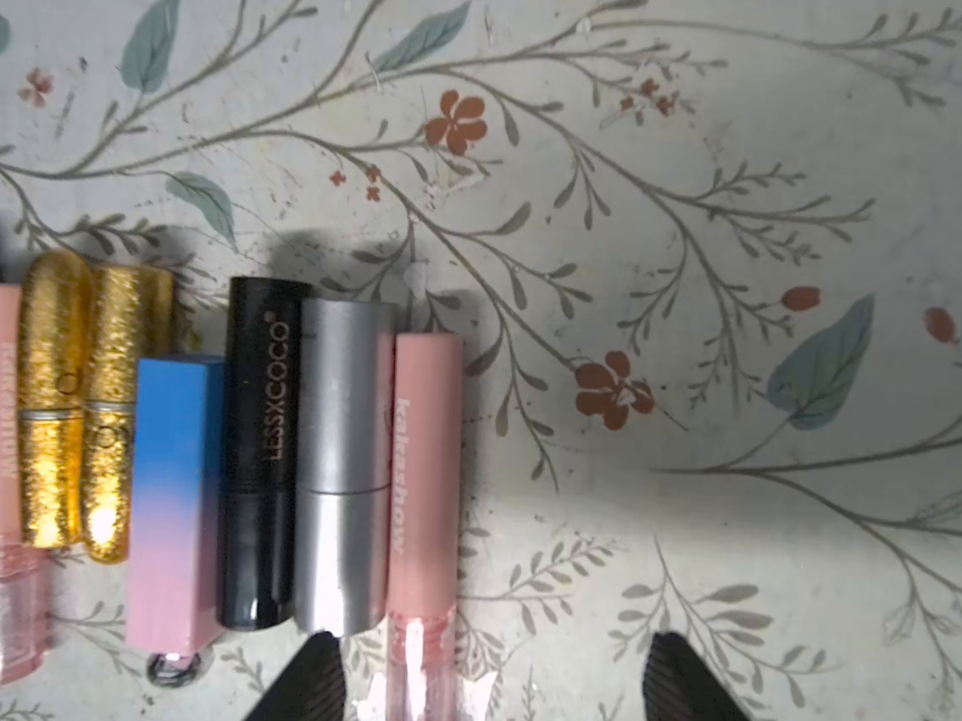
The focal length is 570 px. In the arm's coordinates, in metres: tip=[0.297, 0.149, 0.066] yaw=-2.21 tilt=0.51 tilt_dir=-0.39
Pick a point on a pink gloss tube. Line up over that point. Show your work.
Pink gloss tube: at (425, 513)
Where the gripper would land: (534, 554)
Offset right in the picture: about -0.026 m
Offset up in the picture: about 0.013 m
Picture right, in the arm's axes = (cos(yaw), sin(yaw)) = (cos(-2.21), sin(-2.21)) = (-0.597, -0.803)
Picture up, in the arm's axes = (-sin(yaw), cos(yaw)) = (0.803, -0.597)
Move = offset right * picture right + offset up * picture up = -0.026 * (-0.597, -0.803) + 0.013 * (0.803, -0.597) = (0.026, 0.013) m
New position = tip + move = (0.297, 0.149) + (0.026, 0.013) = (0.323, 0.162) m
Distance to move = sqrt(0.026^2 + 0.013^2) = 0.029 m
Lined up before the move (within 0.02 m)? 0.029 >= 0.02, so no
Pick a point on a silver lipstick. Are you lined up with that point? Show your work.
Silver lipstick: at (343, 461)
Where the gripper would land: (534, 554)
Offset right in the picture: about -0.043 m
Offset up in the picture: about 0.025 m
Picture right, in the arm's axes = (cos(yaw), sin(yaw)) = (cos(-2.21), sin(-2.21)) = (-0.597, -0.803)
Picture up, in the arm's axes = (-sin(yaw), cos(yaw)) = (0.803, -0.597)
Move = offset right * picture right + offset up * picture up = -0.043 * (-0.597, -0.803) + 0.025 * (0.803, -0.597) = (0.046, 0.020) m
New position = tip + move = (0.297, 0.149) + (0.046, 0.020) = (0.343, 0.169) m
Distance to move = sqrt(0.046^2 + 0.020^2) = 0.050 m
Lined up (within 0.02 m)? 0.050 >= 0.02, so no
